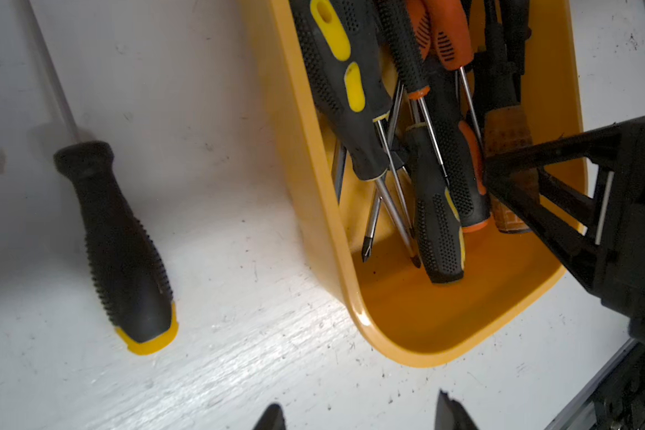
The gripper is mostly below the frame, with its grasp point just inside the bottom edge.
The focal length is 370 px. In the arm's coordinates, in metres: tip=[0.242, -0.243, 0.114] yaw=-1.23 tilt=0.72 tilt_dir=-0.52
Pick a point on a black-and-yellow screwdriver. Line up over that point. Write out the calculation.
Black-and-yellow screwdriver: pixel (132, 285)
Spot straight below the gripper: (247, 315)
Offset right in the picture ≈ -0.047 m
Offset up in the picture ≈ 0.023 m
Picture right, in the arm's axes = (cos(yaw), sin(yaw)) = (cos(-1.23), sin(-1.23)) = (0.334, -0.942)
Picture up, in the arm's axes = (-sin(yaw), cos(yaw)) = (0.942, 0.334)
Move = offset right · picture right + offset up · picture up = -0.047 · (0.334, -0.942) + 0.023 · (0.942, 0.334) = (0.006, 0.052) m
Target = tip + move = (0.242, -0.243) + (0.006, 0.052) = (0.248, -0.191) m
Distance to move = √(0.006² + 0.052²) = 0.052 m
Lined up already (within 0.02 m)? 0.052 ≥ 0.02, so no
